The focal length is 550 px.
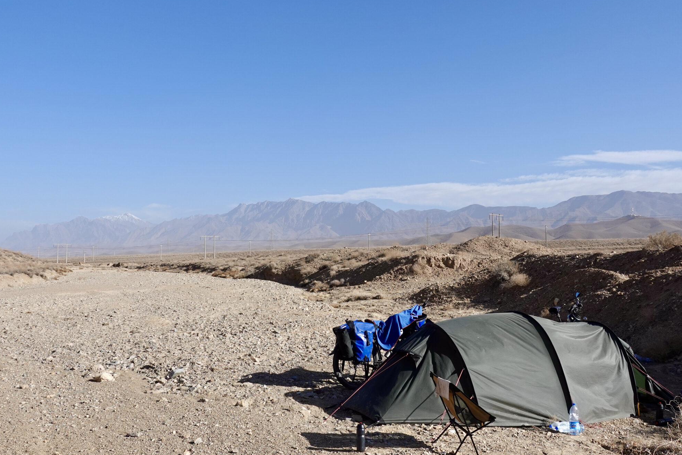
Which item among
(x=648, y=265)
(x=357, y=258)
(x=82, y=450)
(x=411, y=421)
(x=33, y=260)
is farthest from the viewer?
(x=33, y=260)

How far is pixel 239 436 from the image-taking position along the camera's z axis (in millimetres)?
8040

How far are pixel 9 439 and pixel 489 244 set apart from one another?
35.0 meters

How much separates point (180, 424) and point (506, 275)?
64.6 feet

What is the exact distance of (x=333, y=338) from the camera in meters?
15.9

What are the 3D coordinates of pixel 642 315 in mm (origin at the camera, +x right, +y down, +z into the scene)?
(8886, 2589, 16376)

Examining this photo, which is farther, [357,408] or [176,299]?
[176,299]

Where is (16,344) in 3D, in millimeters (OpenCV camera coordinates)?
(-8785, 3172, 14607)

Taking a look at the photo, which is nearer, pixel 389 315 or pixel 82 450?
pixel 82 450

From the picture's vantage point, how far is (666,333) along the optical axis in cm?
1377

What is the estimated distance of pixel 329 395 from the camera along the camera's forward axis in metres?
10.3

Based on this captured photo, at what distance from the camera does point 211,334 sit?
641 inches

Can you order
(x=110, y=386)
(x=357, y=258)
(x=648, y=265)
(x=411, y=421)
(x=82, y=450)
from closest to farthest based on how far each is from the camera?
1. (x=82, y=450)
2. (x=411, y=421)
3. (x=110, y=386)
4. (x=648, y=265)
5. (x=357, y=258)

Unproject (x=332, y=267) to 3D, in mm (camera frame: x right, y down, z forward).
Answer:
(-634, 2954, 40112)

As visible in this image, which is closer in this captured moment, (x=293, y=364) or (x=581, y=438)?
(x=581, y=438)

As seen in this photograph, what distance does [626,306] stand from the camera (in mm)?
17567

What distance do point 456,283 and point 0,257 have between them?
134ft

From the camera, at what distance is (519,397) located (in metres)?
8.99

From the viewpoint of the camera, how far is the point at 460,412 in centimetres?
795

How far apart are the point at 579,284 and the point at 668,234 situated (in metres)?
6.82

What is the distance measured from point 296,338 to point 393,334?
558 cm

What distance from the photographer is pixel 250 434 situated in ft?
26.6

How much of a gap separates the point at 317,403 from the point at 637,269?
1724cm
